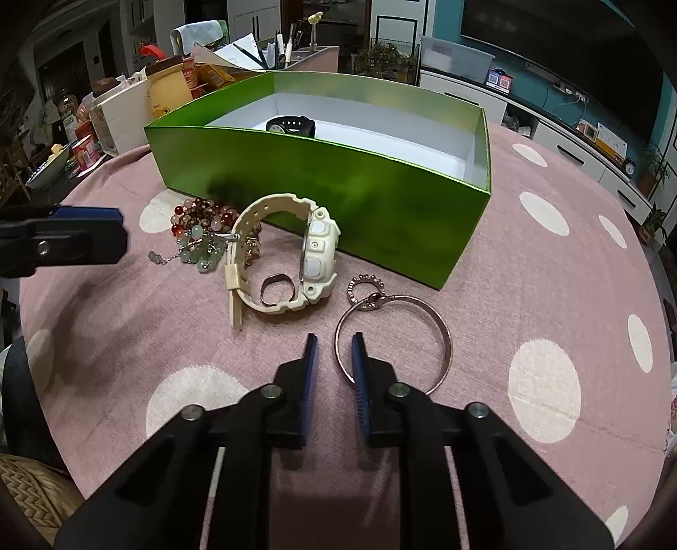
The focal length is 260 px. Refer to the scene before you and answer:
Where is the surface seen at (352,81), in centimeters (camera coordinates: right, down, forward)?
(2.1, -22.9, 24.6)

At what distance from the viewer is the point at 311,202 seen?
132 millimetres

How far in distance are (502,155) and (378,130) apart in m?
0.19

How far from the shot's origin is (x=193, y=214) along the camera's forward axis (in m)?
0.18

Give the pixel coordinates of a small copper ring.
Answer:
[275, 290]

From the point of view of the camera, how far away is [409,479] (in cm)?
4.3

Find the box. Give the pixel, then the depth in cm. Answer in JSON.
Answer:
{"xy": [339, 191], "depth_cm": 13.2}

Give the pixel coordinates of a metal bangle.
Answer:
(394, 339)

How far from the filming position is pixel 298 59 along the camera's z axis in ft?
1.28

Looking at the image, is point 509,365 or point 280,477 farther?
point 509,365

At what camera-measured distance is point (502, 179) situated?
0.25m

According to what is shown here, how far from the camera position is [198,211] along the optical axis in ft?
0.59

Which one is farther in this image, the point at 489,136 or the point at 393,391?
the point at 489,136

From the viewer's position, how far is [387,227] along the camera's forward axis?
5.34 inches

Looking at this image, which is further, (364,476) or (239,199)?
(239,199)

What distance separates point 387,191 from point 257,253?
0.295 ft

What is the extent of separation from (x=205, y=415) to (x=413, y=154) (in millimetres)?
288

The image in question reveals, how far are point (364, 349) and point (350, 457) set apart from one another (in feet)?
0.17

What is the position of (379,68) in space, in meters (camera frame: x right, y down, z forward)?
(0.325, -1.496, 1.430)

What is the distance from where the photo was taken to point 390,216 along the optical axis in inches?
5.08
